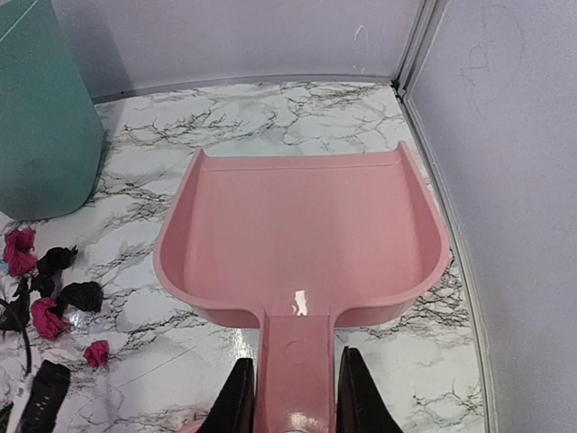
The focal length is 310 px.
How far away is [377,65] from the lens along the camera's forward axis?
0.519 m

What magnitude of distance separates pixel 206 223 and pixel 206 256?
1.7 centimetres

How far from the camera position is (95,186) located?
1.316 ft

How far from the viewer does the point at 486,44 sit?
31.1cm

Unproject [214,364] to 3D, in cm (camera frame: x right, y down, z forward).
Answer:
(-7.2, 16.1, 30.2)

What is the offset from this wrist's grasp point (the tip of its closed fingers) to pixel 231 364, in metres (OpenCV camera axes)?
(-0.054, 0.109, 0.209)

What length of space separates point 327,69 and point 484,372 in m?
0.540

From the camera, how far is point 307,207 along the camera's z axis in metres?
0.154

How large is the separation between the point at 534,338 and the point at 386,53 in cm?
50.8

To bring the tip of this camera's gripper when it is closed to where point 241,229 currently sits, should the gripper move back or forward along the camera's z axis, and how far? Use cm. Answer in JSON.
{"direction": "forward", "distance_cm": 5.6}

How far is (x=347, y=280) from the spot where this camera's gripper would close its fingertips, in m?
0.056

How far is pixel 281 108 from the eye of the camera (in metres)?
0.473

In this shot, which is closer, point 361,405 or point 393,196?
point 361,405

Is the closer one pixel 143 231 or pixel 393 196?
pixel 393 196

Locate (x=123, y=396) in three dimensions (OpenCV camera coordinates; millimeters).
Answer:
(-177, 204, 277)

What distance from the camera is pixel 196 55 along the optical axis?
468 mm

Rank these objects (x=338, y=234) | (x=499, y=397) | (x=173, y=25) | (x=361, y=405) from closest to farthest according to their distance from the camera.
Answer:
1. (x=361, y=405)
2. (x=338, y=234)
3. (x=499, y=397)
4. (x=173, y=25)

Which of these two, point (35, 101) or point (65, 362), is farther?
point (65, 362)

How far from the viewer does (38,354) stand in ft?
0.937

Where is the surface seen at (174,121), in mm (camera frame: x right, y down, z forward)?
(-169, -147, 458)

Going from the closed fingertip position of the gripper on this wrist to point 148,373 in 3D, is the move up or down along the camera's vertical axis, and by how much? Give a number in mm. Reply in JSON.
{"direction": "down", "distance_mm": 125}

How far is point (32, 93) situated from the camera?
232 millimetres

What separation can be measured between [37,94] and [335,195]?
0.319m

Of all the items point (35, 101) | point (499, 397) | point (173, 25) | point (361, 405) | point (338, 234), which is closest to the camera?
point (361, 405)

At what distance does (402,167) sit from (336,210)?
4.7 centimetres

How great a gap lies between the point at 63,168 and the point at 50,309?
177 millimetres

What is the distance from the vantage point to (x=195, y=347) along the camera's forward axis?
30.9 centimetres
